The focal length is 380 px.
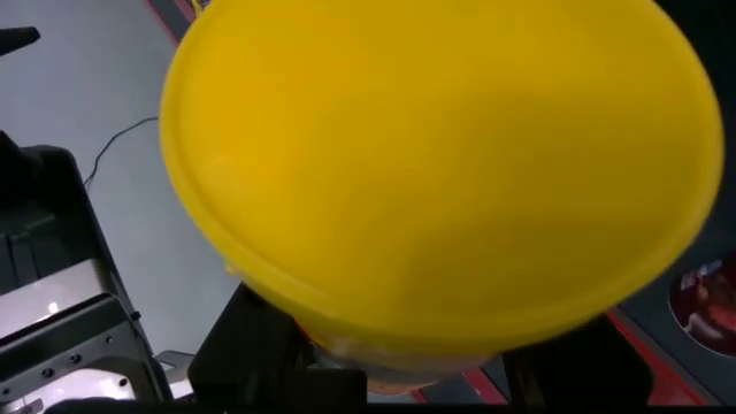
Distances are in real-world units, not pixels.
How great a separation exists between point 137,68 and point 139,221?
29.81 inches

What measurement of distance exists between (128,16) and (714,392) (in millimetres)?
2300

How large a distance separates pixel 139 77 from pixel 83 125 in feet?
1.03

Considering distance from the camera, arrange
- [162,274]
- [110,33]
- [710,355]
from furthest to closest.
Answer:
[110,33] > [162,274] > [710,355]

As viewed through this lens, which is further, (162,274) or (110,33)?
(110,33)

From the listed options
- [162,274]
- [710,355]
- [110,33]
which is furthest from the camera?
[110,33]

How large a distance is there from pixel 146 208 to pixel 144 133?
36.0cm

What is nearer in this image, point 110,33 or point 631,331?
point 631,331

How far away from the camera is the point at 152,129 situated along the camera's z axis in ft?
5.18

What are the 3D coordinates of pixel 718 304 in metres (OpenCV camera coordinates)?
(0.238, 0.065, 0.254)

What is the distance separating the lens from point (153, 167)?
1.50 meters

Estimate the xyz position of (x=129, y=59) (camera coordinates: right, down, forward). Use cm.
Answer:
(-107.3, -67.3, 169.4)

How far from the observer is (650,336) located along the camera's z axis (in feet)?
0.89

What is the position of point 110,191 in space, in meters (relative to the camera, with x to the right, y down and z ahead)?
(-0.991, -0.063, 1.454)

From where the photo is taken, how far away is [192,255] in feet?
4.38

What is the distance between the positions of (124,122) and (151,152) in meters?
0.19

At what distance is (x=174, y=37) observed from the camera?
176.6 cm

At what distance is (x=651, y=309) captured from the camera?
11.07 inches

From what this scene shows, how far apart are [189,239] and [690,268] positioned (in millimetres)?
1396

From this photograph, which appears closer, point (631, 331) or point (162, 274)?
point (631, 331)

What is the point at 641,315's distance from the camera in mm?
279

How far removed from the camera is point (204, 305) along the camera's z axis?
4.101ft

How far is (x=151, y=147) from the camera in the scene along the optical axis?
1.54m
